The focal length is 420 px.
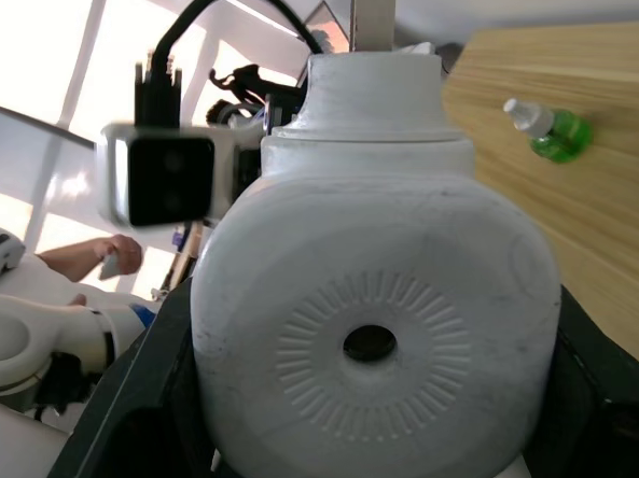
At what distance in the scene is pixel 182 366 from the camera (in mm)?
64

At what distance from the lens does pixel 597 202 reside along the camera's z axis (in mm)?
349

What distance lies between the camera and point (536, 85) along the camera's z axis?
0.45 m

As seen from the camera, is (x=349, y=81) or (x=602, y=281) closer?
(x=349, y=81)

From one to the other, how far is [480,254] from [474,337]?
1.3 cm

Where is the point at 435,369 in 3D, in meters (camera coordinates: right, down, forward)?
(0.018, 0.021, 0.067)

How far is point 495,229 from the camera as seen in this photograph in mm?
61

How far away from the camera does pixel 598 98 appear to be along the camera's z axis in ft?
1.22

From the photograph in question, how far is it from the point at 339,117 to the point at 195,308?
0.125 ft

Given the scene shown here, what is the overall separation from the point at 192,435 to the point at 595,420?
0.189 feet

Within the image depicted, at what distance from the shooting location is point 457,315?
0.06 meters

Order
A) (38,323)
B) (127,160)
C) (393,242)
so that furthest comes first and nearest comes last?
(38,323), (127,160), (393,242)

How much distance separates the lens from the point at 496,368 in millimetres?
66

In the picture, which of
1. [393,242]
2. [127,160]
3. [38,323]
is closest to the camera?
[393,242]

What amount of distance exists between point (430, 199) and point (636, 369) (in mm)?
39

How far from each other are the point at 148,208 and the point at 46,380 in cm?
20.7

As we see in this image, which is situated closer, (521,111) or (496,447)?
(496,447)

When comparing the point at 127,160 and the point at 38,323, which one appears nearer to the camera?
the point at 127,160

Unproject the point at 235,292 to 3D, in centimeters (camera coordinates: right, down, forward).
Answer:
(-1.2, 0.8, 6.2)

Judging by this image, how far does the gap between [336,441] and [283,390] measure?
1.3 cm

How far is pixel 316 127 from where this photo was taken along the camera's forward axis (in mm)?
70

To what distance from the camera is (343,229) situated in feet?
0.20

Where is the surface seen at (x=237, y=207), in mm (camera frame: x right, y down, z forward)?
(-12, -5, 64)
